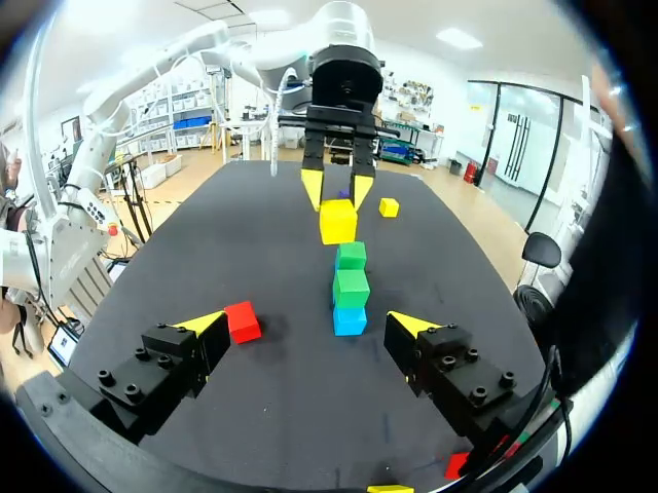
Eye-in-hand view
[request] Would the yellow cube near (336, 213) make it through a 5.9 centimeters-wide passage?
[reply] Yes
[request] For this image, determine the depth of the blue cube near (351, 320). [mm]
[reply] 208 millimeters
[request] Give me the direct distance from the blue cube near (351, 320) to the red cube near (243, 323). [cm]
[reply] 10.7 centimeters
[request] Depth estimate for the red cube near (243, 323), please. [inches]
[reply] 7.6 inches
